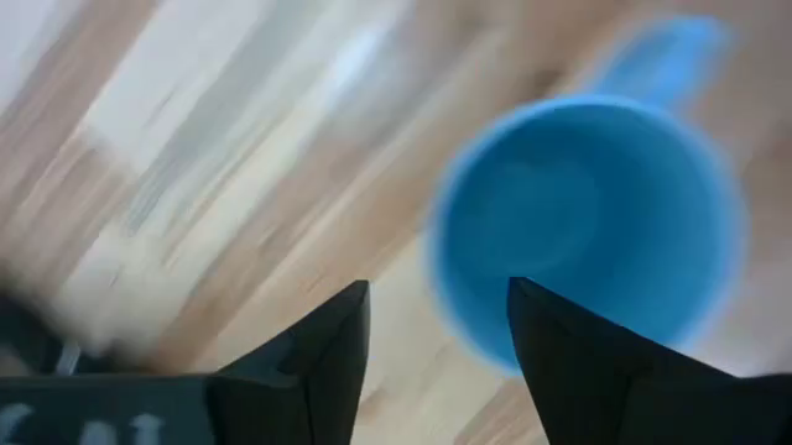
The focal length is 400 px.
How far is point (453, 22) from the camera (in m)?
0.19
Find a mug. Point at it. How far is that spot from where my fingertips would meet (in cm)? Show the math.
Where the fingertips would meet: at (437, 296), depth ≈ 11.0 cm
Mug: at (588, 211), depth ≈ 19.7 cm
Forward = object depth - fingertip depth = 19.7 - 11.0 = 8.7 cm
Right of the fingertips ≈ 8.3 cm
Down from the fingertips ≈ -2.6 cm
Total distance = sqrt(forward^2 + right^2 + down^2) = sqrt(8.7^2 + 8.3^2 + (-2.6)^2) = 12.3 cm
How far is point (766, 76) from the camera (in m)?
0.18
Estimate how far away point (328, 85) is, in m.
0.20
